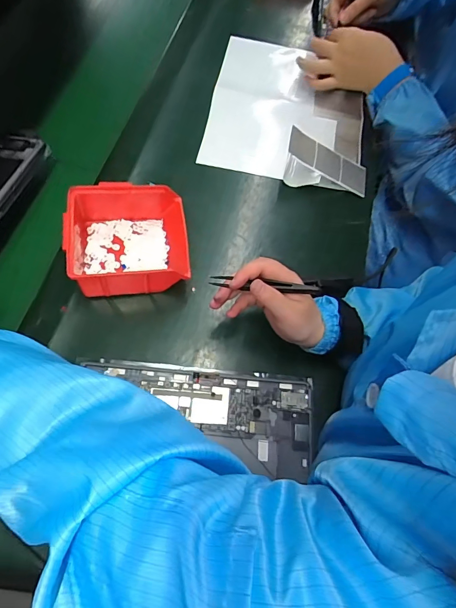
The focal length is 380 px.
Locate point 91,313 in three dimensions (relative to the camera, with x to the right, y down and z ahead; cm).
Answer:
(-16.6, 1.1, 45.8)

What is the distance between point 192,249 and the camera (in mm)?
502

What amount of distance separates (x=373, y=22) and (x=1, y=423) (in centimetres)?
75.3

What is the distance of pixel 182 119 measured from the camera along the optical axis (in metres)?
0.578

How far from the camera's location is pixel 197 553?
0.547 ft

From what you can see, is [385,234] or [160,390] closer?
[160,390]

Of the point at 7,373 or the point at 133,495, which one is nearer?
the point at 133,495

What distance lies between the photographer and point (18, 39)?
70.7cm

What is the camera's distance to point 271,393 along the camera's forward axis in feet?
1.350

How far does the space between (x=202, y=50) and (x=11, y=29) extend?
36.6 cm

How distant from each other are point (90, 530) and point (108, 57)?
86.3cm

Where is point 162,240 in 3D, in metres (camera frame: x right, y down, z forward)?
(-0.085, -0.082, 0.493)

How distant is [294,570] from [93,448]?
13.5cm

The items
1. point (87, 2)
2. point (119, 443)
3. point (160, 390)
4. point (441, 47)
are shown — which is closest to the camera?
point (119, 443)

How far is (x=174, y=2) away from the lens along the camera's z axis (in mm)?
716

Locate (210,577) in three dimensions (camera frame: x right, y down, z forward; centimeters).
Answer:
(-0.8, 11.6, 16.0)

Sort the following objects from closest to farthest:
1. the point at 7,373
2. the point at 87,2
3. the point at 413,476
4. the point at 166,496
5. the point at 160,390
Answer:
the point at 413,476, the point at 166,496, the point at 7,373, the point at 160,390, the point at 87,2

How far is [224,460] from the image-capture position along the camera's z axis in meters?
0.256

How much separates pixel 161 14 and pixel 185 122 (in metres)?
0.331

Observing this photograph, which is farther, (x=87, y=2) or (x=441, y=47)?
(x=87, y=2)

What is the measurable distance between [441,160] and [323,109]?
0.664ft

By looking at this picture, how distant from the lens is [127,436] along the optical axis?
0.237 m

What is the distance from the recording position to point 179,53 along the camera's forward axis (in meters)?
0.615
